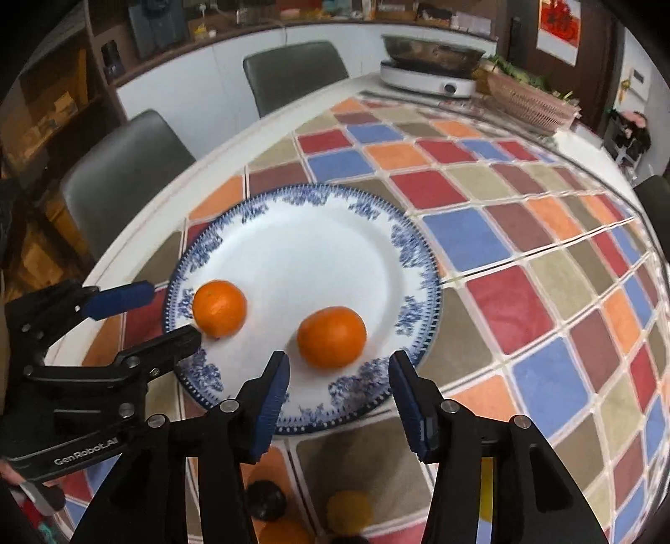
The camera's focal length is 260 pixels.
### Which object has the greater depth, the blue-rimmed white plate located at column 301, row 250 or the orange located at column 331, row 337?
That would be the blue-rimmed white plate.

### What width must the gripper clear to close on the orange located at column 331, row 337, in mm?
It measures about 38 millimeters.

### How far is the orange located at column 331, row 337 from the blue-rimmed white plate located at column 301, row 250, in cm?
I get 10.1 centimeters.

